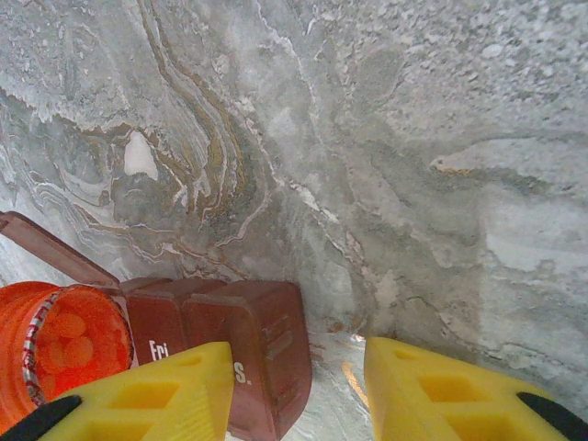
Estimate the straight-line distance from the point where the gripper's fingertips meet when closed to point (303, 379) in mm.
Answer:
15

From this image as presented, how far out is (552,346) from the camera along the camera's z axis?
7.3 centimetres

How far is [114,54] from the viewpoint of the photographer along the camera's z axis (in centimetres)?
13.6

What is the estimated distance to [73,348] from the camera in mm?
111

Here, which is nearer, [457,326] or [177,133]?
[457,326]

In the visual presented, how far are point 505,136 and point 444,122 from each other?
0.48 inches

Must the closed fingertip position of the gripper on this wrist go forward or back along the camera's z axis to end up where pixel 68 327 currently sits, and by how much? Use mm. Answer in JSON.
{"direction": "forward", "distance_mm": 18}

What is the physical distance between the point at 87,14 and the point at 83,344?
126 mm

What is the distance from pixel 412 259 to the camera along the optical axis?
0.281 ft

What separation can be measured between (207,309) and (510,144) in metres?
0.081

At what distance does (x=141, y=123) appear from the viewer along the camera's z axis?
13.4 cm

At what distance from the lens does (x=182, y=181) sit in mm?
127

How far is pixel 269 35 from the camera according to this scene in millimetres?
97

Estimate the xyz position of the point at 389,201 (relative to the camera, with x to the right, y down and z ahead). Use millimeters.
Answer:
(23, -5, 86)

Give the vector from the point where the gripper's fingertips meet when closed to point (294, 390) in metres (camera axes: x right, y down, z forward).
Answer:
(-0.001, 0.012, 0.007)

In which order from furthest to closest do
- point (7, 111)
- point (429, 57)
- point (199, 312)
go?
point (7, 111), point (199, 312), point (429, 57)

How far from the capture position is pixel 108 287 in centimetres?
12.5

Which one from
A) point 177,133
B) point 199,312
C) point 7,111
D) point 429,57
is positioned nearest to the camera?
point 429,57

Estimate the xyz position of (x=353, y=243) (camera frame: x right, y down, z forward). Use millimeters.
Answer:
(15, 6, 94)

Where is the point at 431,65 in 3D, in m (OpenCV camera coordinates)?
(0.029, -0.033, 0.076)

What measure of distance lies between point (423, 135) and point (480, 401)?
0.178ft

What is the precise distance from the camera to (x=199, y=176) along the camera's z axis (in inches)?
4.78

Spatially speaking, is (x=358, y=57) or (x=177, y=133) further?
(x=177, y=133)

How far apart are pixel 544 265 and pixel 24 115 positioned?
0.235 metres

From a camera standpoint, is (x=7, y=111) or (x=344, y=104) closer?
(x=344, y=104)

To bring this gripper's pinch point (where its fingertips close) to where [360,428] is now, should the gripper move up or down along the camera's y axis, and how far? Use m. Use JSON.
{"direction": "down", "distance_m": 0.024}

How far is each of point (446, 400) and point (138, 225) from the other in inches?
4.94
